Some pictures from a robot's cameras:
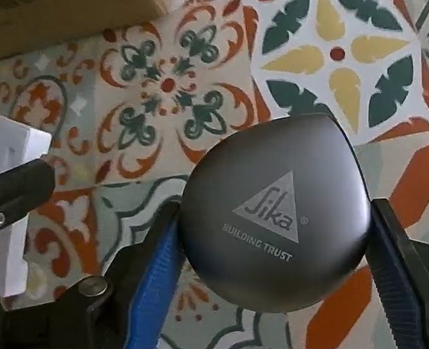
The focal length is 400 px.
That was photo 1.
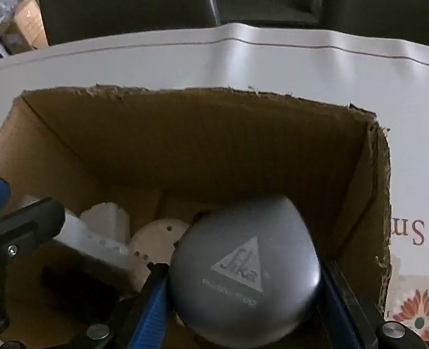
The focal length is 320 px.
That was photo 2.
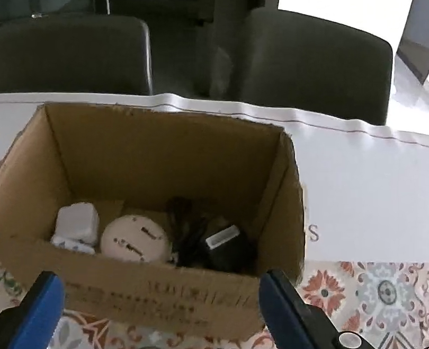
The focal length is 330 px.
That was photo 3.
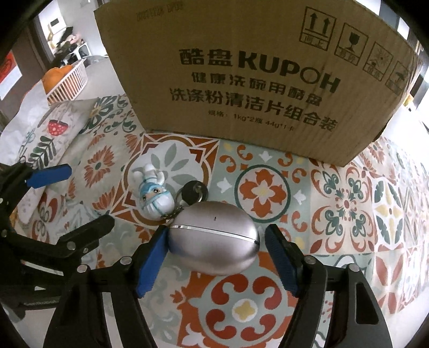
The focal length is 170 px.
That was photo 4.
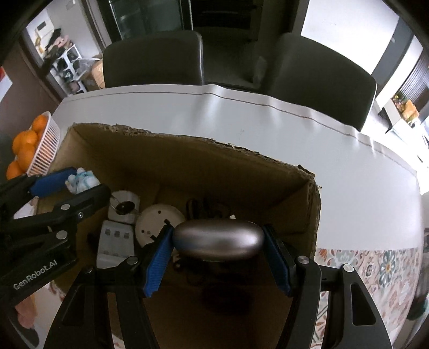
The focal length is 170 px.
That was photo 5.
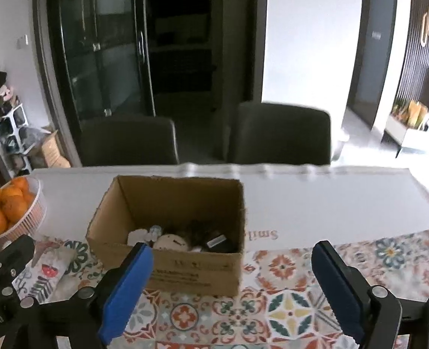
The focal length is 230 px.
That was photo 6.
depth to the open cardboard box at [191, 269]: 31 centimeters.
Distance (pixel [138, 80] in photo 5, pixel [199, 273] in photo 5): 50 centimeters.
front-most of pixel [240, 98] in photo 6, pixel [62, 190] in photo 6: Pixel [62, 190] in photo 6.
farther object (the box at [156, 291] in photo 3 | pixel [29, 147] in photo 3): Pixel [29, 147] in photo 3.
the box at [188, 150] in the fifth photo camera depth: 12 centimeters.
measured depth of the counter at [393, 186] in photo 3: 48 centimeters.
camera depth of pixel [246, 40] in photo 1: 20 centimeters.
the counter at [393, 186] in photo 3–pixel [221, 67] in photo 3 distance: 133 centimeters.
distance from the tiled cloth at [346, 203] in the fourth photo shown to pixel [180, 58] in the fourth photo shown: 19 centimeters.
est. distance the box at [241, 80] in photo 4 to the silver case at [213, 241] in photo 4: 11 centimeters.
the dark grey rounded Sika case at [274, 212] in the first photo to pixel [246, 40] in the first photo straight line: 13 centimeters.
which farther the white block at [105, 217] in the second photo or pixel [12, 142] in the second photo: The white block at [105, 217] in the second photo.
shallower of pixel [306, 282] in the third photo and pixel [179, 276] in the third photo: Pixel [179, 276] in the third photo.
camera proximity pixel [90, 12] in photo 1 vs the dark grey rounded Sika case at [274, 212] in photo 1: The dark grey rounded Sika case at [274, 212] in photo 1.
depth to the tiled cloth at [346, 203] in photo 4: 13 centimeters.
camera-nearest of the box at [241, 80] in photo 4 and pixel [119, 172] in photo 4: The box at [241, 80] in photo 4.
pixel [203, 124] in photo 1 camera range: 20 centimeters.
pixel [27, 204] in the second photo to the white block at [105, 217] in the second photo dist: 7 centimeters.
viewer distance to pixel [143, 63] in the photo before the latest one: 33 centimeters.
